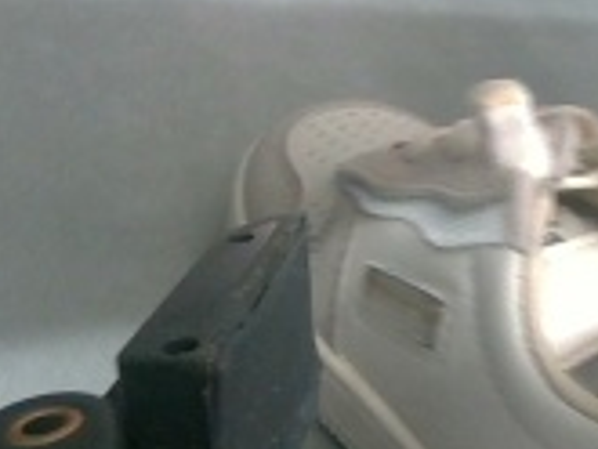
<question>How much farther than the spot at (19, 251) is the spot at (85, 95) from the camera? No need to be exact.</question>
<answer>45 mm behind.</answer>
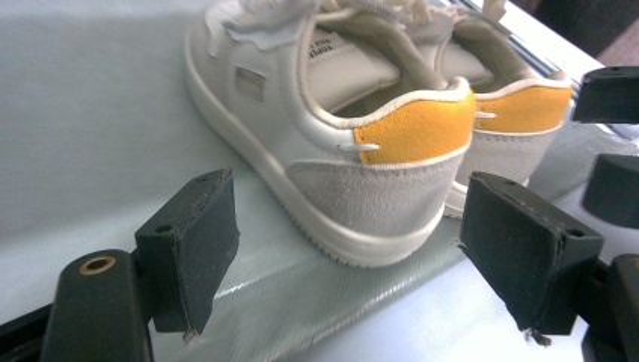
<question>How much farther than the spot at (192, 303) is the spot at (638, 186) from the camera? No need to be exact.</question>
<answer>28 mm behind.</answer>
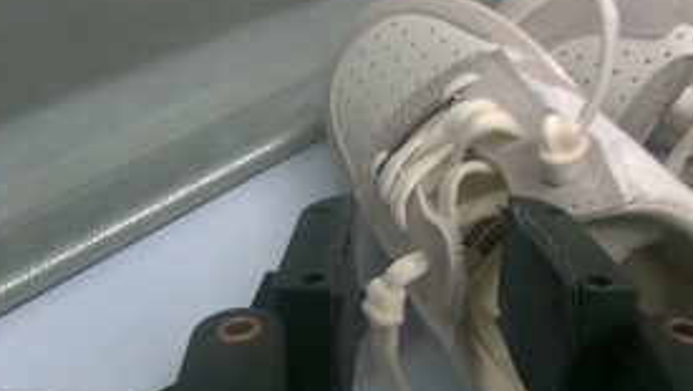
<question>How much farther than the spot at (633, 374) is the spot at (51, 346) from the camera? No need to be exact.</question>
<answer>96 mm behind.</answer>
